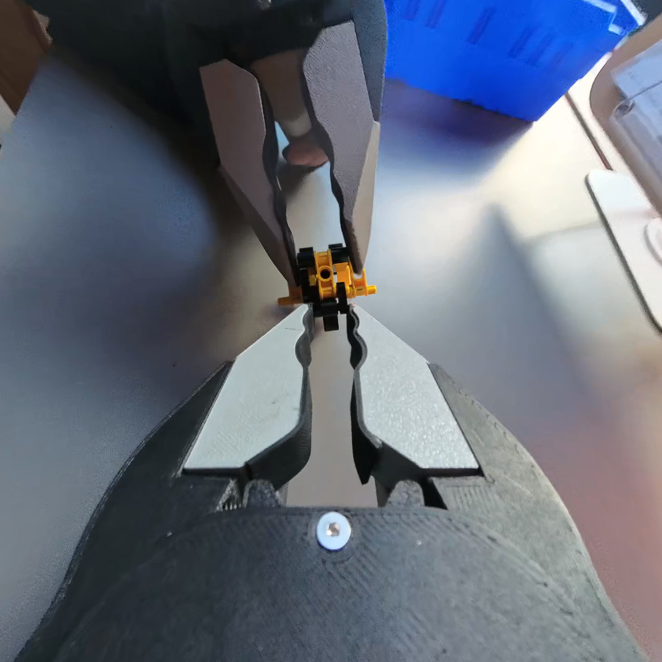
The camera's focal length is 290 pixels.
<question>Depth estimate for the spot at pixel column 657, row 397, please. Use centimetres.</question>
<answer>23.5</answer>
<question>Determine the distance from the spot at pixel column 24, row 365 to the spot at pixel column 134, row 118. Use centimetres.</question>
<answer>19.4</answer>
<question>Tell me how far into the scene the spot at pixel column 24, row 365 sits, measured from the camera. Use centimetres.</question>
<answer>14.3</answer>
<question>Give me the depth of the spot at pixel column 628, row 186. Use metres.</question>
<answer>0.353</answer>
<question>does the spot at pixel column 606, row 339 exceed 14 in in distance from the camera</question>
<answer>no</answer>
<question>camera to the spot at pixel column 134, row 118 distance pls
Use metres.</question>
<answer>0.219</answer>
